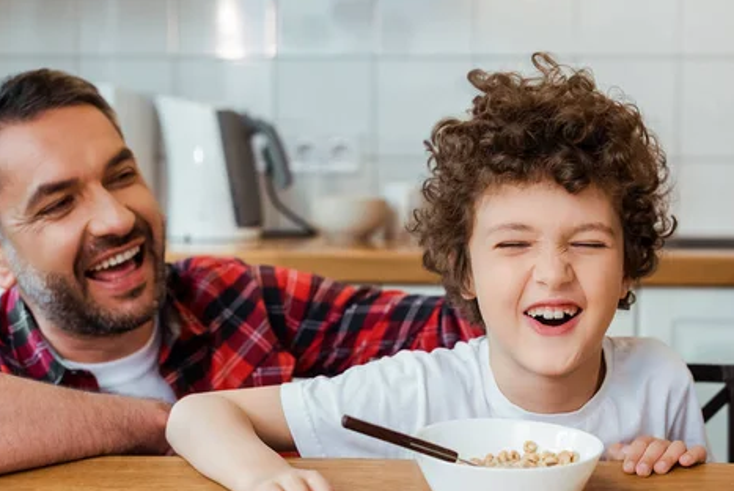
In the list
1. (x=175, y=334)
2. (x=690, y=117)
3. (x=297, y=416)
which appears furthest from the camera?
(x=690, y=117)

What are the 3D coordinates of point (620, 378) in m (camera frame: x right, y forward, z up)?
(0.30, 1.29, -0.16)

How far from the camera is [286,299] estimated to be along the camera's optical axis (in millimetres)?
1698

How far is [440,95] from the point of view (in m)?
2.82

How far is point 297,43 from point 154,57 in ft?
1.26

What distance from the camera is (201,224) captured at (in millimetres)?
2566

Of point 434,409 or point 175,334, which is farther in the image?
point 175,334

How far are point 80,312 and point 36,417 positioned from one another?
39 cm

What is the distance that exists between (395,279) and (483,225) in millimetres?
1016

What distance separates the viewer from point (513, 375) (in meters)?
1.25

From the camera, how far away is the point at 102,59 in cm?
289

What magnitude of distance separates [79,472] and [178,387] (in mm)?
526

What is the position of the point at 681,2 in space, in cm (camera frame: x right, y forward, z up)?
(80, 275, 62)

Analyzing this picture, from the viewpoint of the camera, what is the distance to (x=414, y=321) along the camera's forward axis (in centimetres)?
164

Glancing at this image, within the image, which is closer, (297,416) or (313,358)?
(297,416)

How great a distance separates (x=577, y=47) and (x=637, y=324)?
0.89 m

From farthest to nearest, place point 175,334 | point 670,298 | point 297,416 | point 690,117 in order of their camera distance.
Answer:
point 690,117
point 670,298
point 175,334
point 297,416

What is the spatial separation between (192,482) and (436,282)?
1.24 m

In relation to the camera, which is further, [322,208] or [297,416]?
[322,208]

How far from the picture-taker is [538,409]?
1252 mm

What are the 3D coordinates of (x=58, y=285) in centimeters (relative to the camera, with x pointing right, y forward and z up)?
(-43, 153, -6)

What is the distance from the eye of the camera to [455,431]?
3.30 ft

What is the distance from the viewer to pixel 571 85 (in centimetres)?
128
